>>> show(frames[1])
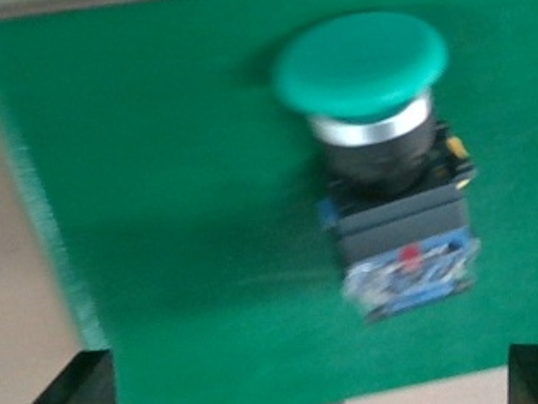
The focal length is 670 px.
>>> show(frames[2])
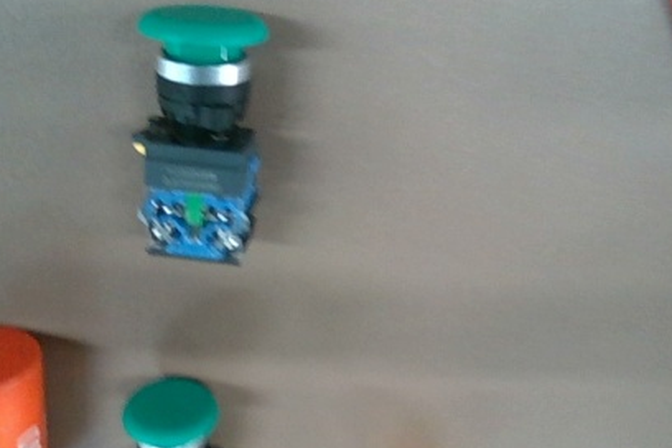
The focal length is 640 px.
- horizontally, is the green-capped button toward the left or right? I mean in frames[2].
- left
